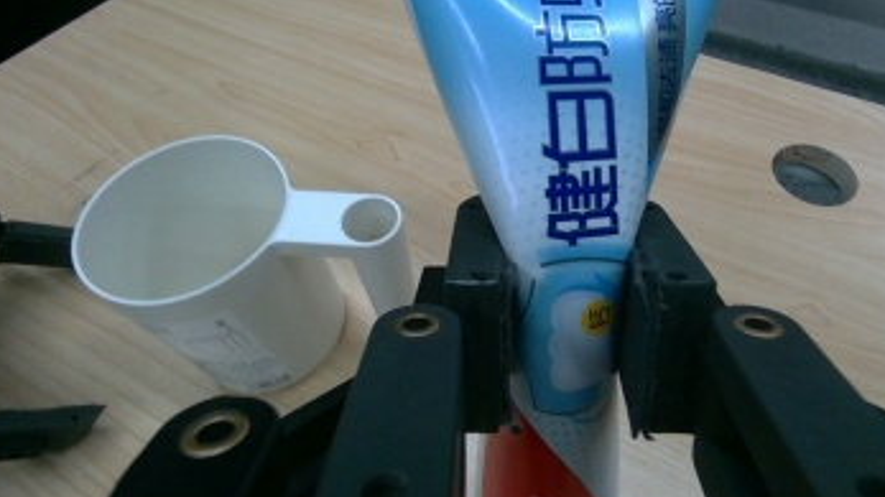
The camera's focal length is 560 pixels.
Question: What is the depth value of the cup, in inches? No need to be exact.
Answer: 10 in

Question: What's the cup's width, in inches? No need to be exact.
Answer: 3 in

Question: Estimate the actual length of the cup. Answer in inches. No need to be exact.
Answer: 4 in

